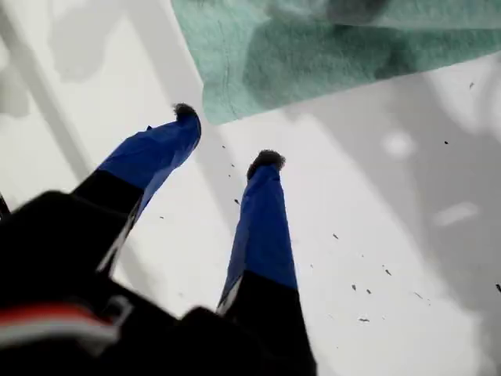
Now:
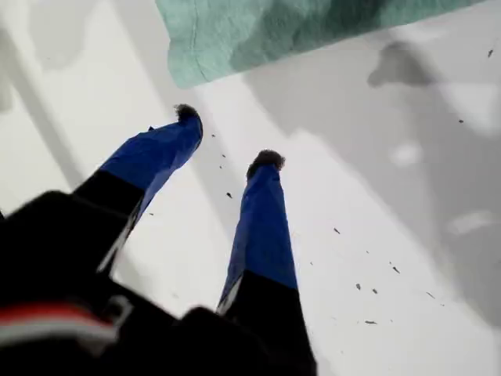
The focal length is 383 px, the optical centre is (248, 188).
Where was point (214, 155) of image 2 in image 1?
[224, 165]
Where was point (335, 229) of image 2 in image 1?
[334, 235]
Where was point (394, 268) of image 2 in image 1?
[386, 270]
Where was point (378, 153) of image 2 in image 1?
[374, 168]
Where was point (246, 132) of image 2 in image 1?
[254, 145]
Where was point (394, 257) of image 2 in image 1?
[388, 259]
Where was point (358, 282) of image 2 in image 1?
[353, 283]
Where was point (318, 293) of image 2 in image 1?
[316, 293]
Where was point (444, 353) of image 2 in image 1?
[430, 348]
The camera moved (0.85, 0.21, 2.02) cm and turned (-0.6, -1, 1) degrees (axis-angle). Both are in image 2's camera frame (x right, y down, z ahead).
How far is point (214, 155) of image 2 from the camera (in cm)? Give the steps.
Same point in image 1: (224, 165)
Lens distortion: small
With the camera's turn undone = (224, 165) rotated by (0.6, 1, -1) degrees = (230, 161)
Shift in x = 230 − 214 = 16 px
Pixels from centre = 230 − 248 = -18 px
Depth = (focal length × move right − pixels from centre × move ahead) / shift = (383 × 0.85 − (-18) × 2.02) / 16 = (325.55 − (-36.36)) / 16 = 361.91 / 16 = 22.6 cm
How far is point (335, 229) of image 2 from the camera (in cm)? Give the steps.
Same point in image 1: (334, 235)
Lens distortion: small
With the camera's turn undone = (334, 235) rotated by (0.6, 1, -1) degrees = (342, 230)
Shift in x = 342 − 335 = 7 px, too small to triangulate
Depth ≈ 20.2 cm
